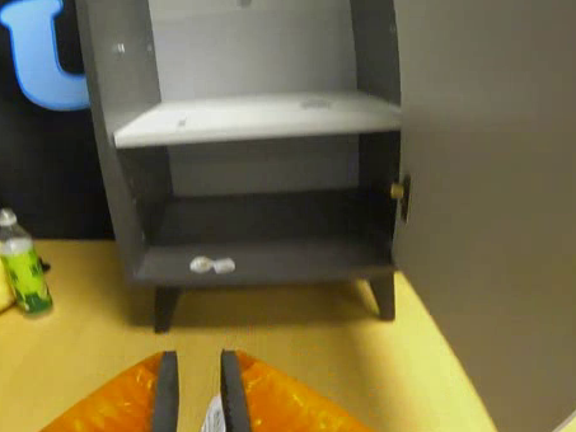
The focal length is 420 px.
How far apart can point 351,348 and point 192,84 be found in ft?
1.800

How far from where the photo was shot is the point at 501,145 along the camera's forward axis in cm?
26.1

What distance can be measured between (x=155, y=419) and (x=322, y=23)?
0.709 m

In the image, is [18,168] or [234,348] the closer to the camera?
[234,348]

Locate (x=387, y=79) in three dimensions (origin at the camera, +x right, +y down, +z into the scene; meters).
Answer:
(0.143, -0.208, 0.534)

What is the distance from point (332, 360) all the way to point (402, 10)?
47.1cm

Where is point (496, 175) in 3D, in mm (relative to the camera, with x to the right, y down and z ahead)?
(152, -28, 273)

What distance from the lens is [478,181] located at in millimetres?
299

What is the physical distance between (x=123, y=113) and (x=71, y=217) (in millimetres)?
469

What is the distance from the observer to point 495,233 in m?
0.280

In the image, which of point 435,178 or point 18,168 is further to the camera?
point 18,168

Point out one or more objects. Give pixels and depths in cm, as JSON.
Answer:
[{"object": "white knob", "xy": [207, 264], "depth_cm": 51.3}, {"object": "small brass knob", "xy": [399, 192], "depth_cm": 45.6}, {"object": "green-labelled bottle", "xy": [24, 268], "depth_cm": 52.3}, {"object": "pale shelf", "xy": [256, 120], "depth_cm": 47.7}, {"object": "dark grey shoe cabinet", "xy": [248, 22], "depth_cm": 63.4}]

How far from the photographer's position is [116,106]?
1.450ft

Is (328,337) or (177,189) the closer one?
(328,337)

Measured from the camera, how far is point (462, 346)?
322 millimetres

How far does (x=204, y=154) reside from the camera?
724mm

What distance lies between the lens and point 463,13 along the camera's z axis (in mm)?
263

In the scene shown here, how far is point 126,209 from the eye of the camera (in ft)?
1.548
